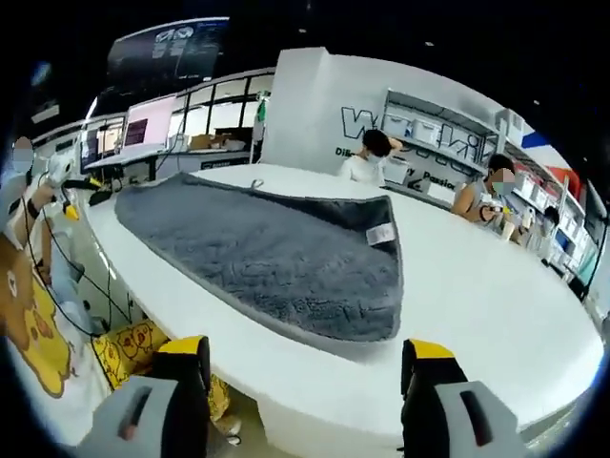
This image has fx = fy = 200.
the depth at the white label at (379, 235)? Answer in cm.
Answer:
34.4cm
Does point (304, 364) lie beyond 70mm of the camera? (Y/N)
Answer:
Y
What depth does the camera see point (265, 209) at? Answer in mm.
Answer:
436mm
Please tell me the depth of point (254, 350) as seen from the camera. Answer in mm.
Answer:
150mm
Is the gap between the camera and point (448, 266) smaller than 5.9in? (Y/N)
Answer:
N
